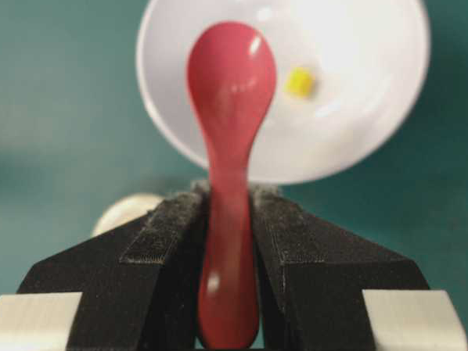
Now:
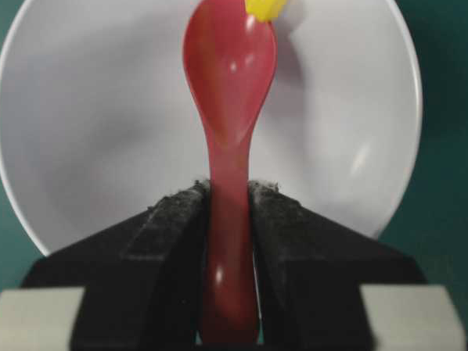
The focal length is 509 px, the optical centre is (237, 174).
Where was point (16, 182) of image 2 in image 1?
[153, 82]
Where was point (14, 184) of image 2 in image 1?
[152, 83]
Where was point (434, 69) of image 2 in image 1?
[453, 43]
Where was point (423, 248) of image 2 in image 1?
[441, 172]
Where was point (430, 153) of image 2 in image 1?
[448, 103]
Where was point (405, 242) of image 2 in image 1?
[428, 168]
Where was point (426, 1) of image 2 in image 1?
out of view
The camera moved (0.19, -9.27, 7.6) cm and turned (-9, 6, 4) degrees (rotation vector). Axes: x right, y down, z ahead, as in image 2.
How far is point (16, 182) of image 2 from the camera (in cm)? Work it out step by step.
Same point in image 1: (153, 82)
Lens distortion: small
Without the rotation = (153, 82) rotated by (9, -6, -4) degrees = (83, 1)
Disparity in y = 1 - 182 = -181 px
Pixels from centre = 1 - 174 = -173 px
Depth = (focal length · move down - pixels from centre · move ahead) / disparity = (509 · (-9.27) - (-173) · 7.6) / (-181) = (-4718.43 - (-1314.8)) / (-181) = -3403.63 / (-181) = 18.8 cm
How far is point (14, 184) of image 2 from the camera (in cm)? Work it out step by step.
Same point in image 1: (152, 83)
Lens distortion: small
Without the rotation = (152, 83) rotated by (9, -6, -4) degrees = (82, 3)
Disparity in y = 3 - 184 = -181 px
Pixels from centre = 3 - 174 = -171 px
Depth = (focal length · move down - pixels from centre · move ahead) / disparity = (509 · (-9.27) - (-171) · 7.6) / (-181) = (-4718.43 - (-1299.6)) / (-181) = -3418.83 / (-181) = 18.9 cm
